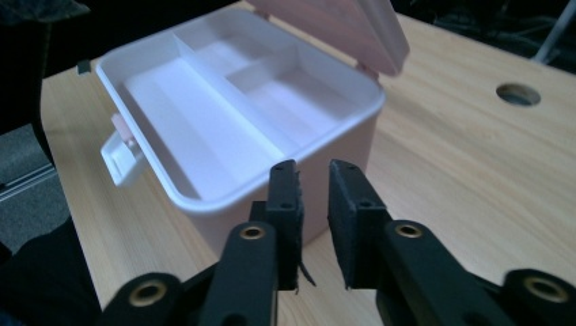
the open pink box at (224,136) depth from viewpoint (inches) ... 9
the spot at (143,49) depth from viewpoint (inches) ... 11
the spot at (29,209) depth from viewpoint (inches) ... 47
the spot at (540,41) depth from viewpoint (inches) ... 61
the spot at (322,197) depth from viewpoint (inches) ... 9
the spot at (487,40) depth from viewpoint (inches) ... 64
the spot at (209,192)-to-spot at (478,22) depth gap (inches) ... 57
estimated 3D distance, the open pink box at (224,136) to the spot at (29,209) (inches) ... 55
